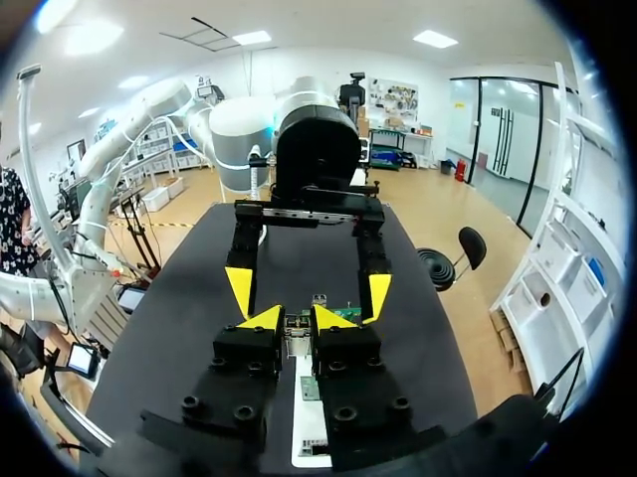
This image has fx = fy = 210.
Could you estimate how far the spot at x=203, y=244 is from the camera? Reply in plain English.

The depth of the spot at x=203, y=244 is 55.9 cm.

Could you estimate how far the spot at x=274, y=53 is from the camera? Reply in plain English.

The depth of the spot at x=274, y=53 is 283.7 cm.

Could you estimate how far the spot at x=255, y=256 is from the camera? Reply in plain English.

The depth of the spot at x=255, y=256 is 15.5 cm.

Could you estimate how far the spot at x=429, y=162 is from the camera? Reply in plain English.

The depth of the spot at x=429, y=162 is 373.9 cm.

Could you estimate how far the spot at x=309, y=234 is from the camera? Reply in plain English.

The depth of the spot at x=309, y=234 is 59.4 cm.

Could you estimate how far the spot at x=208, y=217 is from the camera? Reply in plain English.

The depth of the spot at x=208, y=217 is 68.9 cm.

